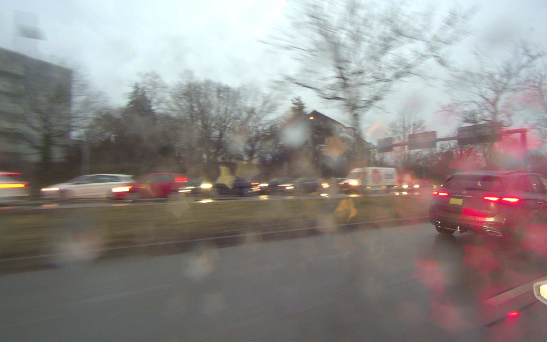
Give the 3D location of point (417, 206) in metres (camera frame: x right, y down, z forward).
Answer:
(3.16, 0.72, 6.24)

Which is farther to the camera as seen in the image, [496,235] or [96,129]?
[96,129]

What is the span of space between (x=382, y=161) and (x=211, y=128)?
37.4 metres

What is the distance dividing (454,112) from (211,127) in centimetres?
2773

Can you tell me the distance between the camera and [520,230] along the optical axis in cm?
547

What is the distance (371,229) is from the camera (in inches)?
301

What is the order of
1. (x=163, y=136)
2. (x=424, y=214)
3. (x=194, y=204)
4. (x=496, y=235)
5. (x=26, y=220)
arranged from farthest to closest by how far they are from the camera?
1. (x=163, y=136)
2. (x=194, y=204)
3. (x=26, y=220)
4. (x=424, y=214)
5. (x=496, y=235)

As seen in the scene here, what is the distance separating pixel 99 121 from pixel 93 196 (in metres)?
19.1

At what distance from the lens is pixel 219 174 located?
36825 mm

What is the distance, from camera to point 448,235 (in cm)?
557

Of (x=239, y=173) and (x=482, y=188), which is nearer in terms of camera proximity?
(x=482, y=188)

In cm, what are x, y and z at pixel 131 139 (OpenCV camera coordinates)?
(-1757, -390, 3415)

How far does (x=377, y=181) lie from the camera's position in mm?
29054

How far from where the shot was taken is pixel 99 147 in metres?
32.9

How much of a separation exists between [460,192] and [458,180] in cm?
25

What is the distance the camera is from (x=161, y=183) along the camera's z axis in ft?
51.8

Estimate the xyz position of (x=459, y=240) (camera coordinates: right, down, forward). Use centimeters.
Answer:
(351, 123, 536)

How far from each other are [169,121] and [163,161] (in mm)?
5340

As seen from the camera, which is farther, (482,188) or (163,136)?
(163,136)

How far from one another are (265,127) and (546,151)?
1127 inches

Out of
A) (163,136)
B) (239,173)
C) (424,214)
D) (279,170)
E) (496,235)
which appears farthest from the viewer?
(279,170)

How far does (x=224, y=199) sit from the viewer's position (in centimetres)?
1327

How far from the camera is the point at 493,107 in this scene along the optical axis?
19.6 meters
